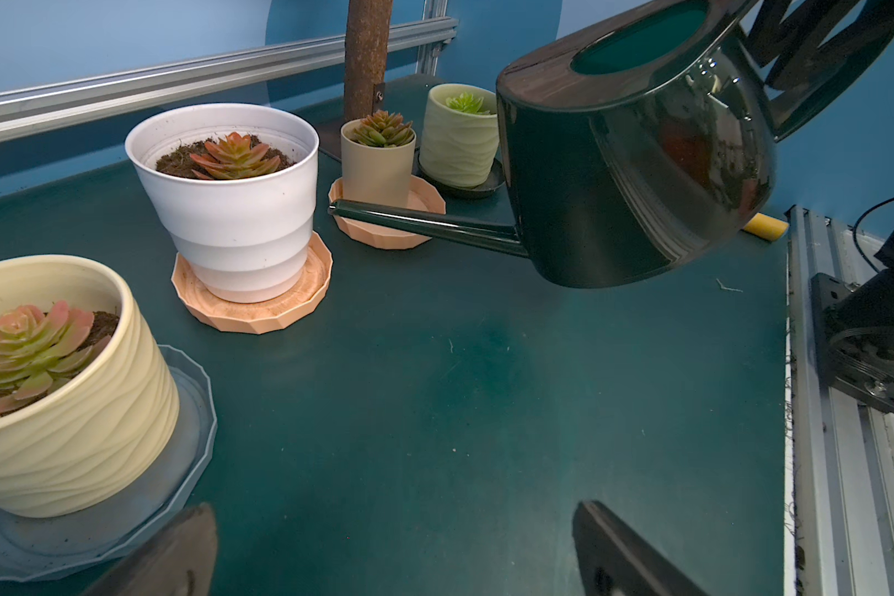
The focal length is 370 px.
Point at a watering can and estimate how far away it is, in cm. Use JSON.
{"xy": [634, 169], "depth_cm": 19.3}
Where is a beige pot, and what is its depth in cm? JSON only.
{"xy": [377, 174], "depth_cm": 39.2}
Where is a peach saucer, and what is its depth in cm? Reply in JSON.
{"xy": [251, 307], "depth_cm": 31.2}
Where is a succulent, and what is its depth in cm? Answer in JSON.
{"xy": [234, 158], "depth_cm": 27.7}
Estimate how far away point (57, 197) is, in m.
0.391
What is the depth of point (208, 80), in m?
0.455
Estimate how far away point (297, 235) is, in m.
0.285
